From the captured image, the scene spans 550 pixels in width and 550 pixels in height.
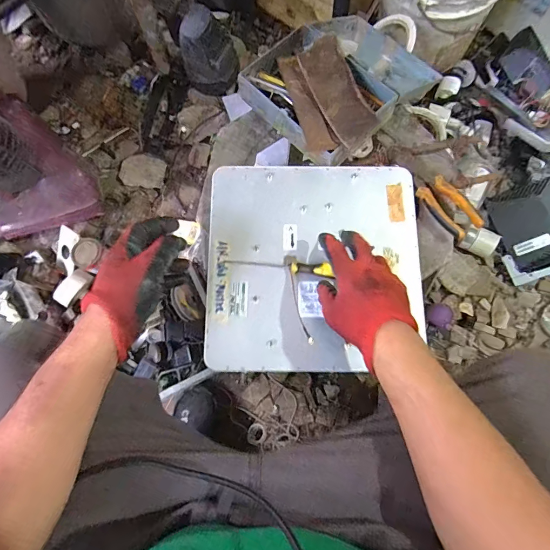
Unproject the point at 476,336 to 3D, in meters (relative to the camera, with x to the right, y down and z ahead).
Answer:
(0.472, 0.145, 0.882)

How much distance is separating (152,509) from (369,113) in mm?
555

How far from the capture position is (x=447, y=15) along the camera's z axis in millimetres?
848

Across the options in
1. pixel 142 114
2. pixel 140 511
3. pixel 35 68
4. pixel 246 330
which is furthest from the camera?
pixel 35 68

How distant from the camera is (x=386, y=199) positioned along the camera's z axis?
566 millimetres

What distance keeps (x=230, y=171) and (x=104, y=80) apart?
2.740 ft

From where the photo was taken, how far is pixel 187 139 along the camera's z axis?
1.053m

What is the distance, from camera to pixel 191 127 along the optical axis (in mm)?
1067

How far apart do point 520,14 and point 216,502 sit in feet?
4.362

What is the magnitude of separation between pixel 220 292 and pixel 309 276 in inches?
5.05

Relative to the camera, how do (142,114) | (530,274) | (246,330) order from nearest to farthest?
(246,330) < (530,274) < (142,114)

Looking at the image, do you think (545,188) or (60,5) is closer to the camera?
(545,188)

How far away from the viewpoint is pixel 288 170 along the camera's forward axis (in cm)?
57.8

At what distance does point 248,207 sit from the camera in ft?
1.842

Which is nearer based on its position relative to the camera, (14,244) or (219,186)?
(219,186)

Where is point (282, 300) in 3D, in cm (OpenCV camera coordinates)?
(1.0, 3.6, 52.7)

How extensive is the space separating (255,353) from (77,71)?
116.7cm

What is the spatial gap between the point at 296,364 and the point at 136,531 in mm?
255

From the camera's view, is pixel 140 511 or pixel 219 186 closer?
pixel 140 511

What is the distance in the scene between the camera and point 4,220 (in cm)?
88.1

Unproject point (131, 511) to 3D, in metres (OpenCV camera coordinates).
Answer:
(-0.138, 0.227, 0.361)

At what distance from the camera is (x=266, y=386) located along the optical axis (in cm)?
86.3

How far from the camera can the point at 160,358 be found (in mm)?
788
